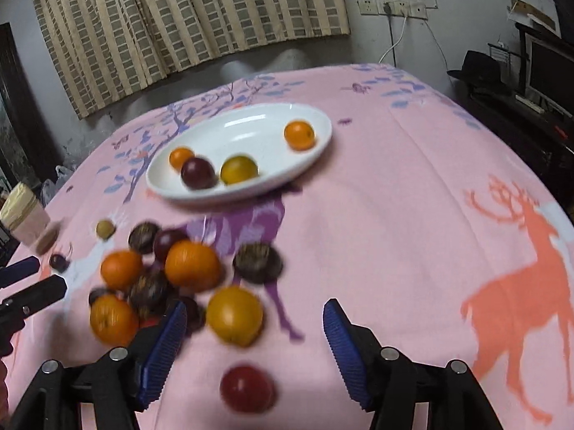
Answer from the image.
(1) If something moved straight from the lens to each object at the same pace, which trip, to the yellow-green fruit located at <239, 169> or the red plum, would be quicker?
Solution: the red plum
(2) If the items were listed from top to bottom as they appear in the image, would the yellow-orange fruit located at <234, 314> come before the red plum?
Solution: yes
